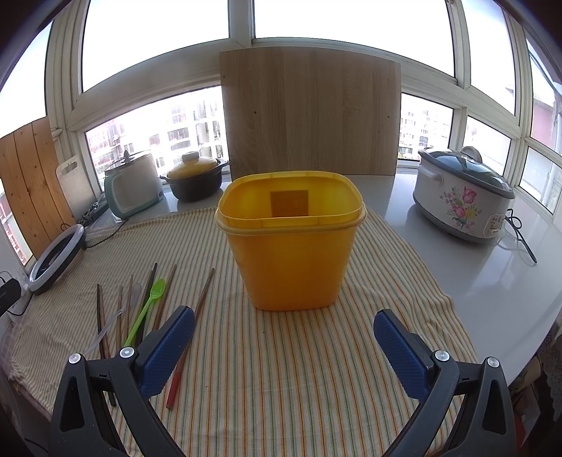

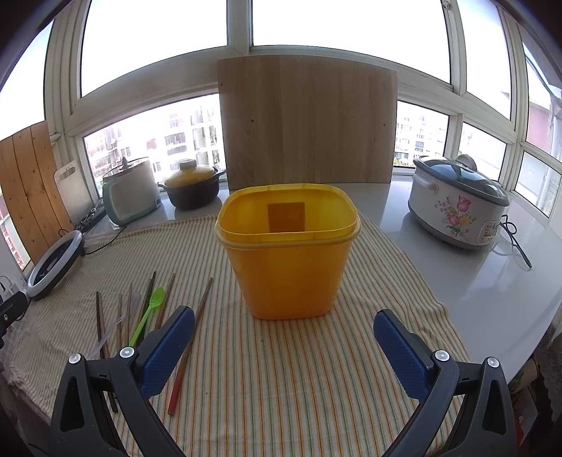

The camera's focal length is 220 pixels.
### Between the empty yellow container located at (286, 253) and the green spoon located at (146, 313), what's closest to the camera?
Going with the empty yellow container.

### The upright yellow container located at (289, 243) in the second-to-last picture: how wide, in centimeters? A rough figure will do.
12 cm wide.

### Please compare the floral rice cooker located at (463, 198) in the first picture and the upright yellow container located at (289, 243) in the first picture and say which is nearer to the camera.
The upright yellow container, it seems.

